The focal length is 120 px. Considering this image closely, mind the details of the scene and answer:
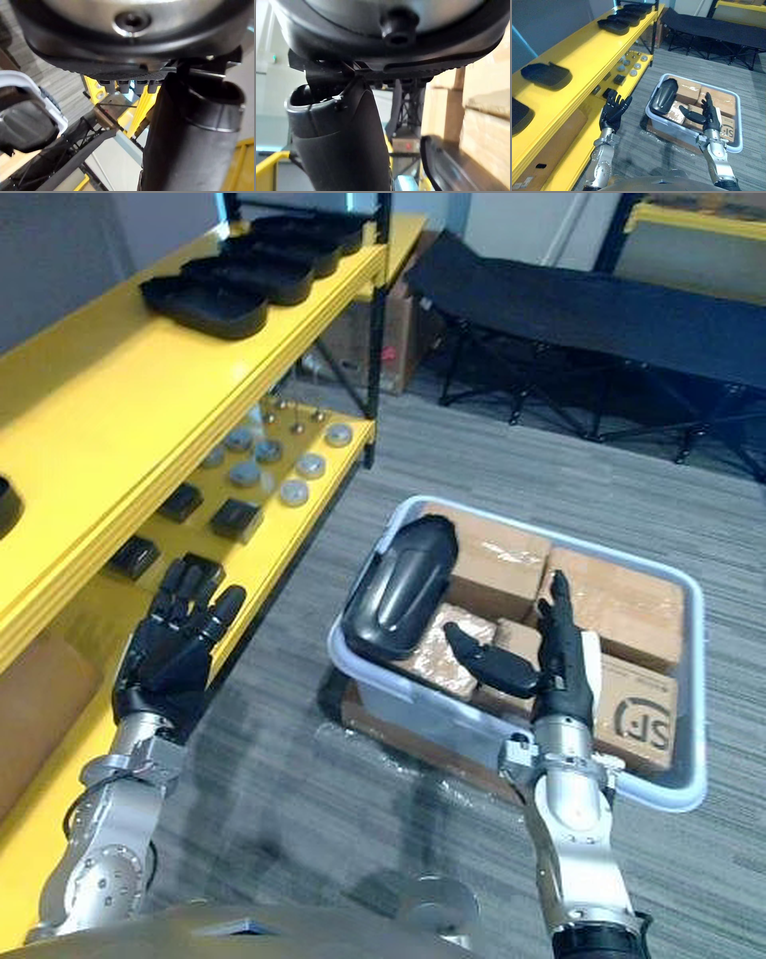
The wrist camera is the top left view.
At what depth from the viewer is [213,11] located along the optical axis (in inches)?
1.42

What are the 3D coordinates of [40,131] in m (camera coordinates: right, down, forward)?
(-0.332, 0.105, 0.427)

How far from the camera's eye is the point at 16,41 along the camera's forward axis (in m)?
0.659

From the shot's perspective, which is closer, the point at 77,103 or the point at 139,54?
the point at 139,54

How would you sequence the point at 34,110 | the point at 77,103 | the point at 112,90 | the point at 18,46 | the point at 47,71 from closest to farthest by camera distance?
the point at 112,90 → the point at 34,110 → the point at 18,46 → the point at 47,71 → the point at 77,103

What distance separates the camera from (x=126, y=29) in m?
0.041

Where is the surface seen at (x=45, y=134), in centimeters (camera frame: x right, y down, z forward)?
(-33.6, 12.4, 46.1)

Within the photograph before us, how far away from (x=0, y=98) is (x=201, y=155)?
416 mm

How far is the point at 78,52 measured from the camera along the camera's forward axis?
0.047 m

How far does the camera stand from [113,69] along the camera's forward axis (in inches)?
2.47

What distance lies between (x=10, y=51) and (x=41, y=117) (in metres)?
0.589

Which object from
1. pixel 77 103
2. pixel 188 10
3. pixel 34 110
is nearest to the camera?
pixel 188 10

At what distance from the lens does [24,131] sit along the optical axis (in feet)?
1.223

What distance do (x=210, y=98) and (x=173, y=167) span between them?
3.5 centimetres

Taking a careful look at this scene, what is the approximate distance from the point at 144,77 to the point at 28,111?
16.01 inches

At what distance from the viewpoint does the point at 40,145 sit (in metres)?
0.478

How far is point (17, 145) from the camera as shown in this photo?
386 millimetres

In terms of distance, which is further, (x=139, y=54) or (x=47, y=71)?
(x=47, y=71)

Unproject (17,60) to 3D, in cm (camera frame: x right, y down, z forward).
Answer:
(-71.3, -25.7, 73.0)

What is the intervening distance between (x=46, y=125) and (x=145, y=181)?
0.483 metres

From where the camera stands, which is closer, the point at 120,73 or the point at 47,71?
the point at 120,73

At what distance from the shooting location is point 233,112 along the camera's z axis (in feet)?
0.142

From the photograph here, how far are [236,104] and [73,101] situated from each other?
5.509 ft
